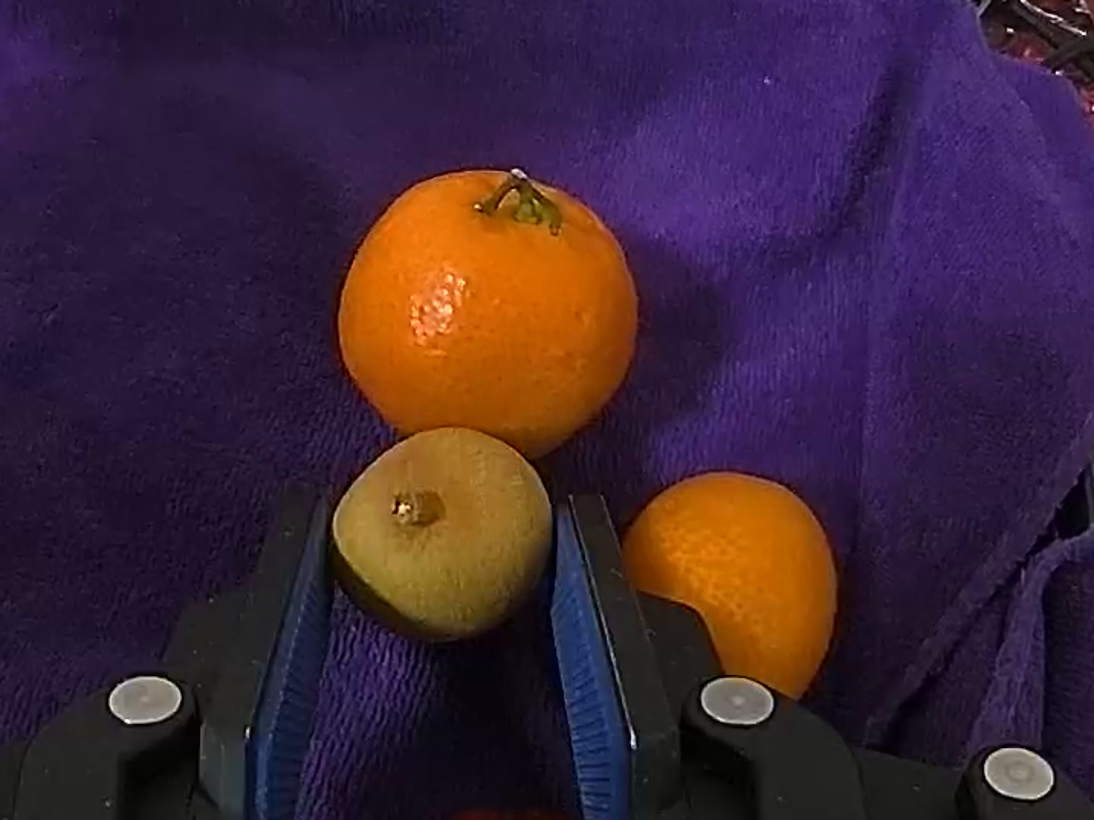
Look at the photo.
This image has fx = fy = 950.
need width of the dull yellow fruit seen at <446, 530>
I need it in millimetres. Leave out the unit.
24
what is distance of the deep purple towel seen at <90, 165> to the camera
I need it in millimetres. Leave out the unit.
190
